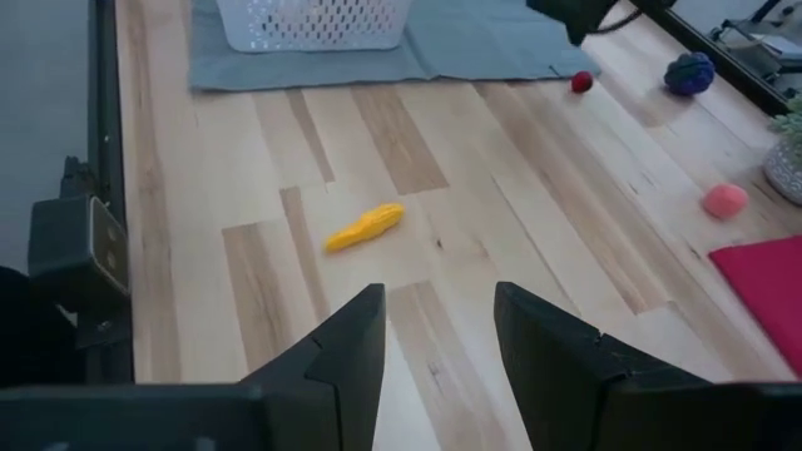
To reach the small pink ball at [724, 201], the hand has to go right.
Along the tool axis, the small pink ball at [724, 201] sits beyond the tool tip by two hundred sixty-one millimetres.
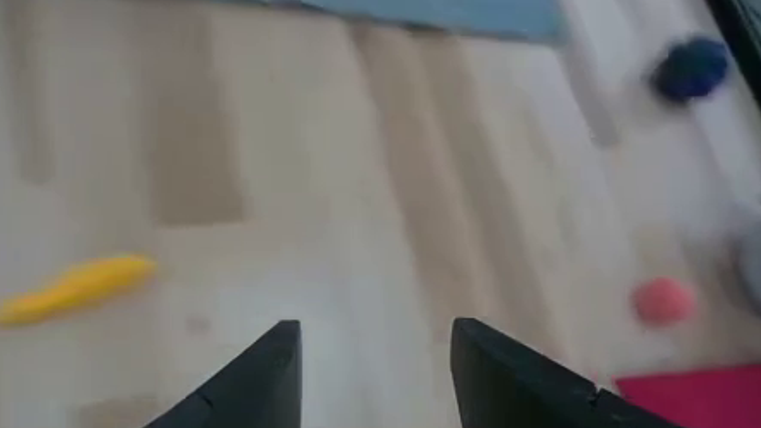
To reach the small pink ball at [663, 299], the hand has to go right.
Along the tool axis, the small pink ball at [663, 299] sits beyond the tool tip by two hundred fourteen millimetres.
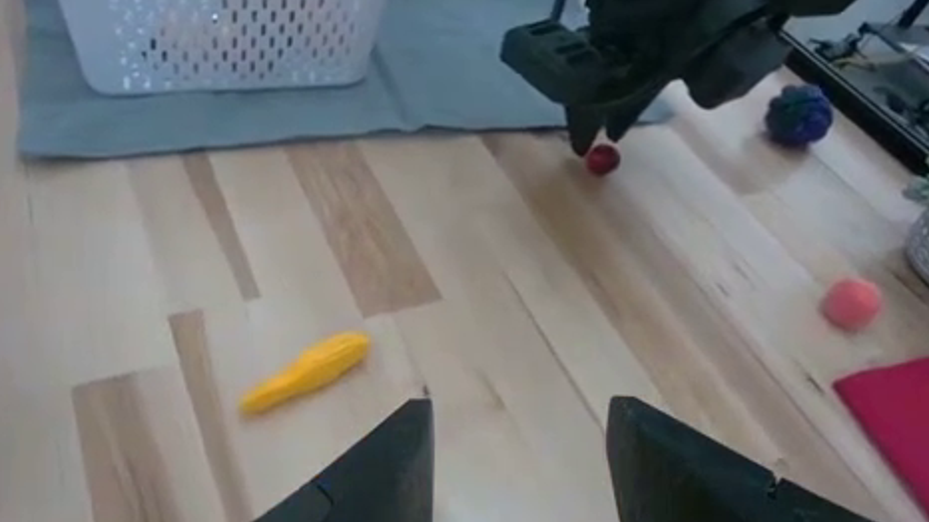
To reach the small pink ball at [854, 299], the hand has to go right.
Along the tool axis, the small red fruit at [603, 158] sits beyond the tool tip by three hundred sixty-one millimetres.
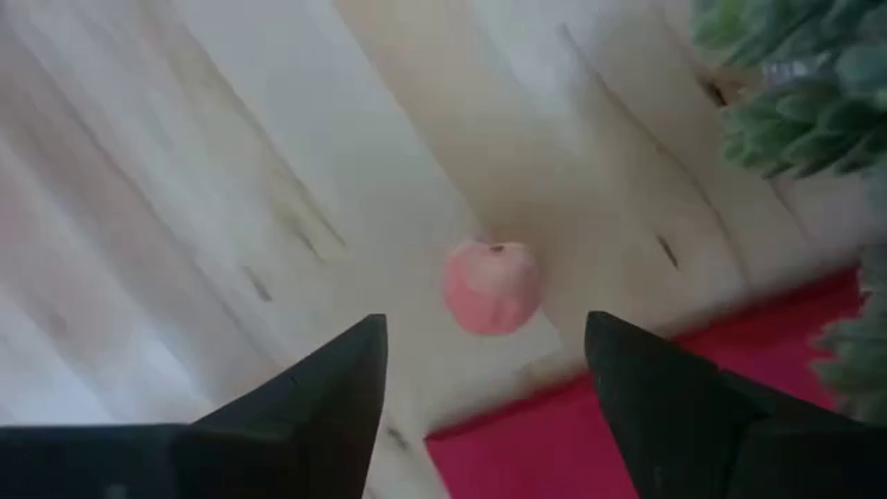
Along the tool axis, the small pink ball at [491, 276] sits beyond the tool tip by twenty-two millimetres.
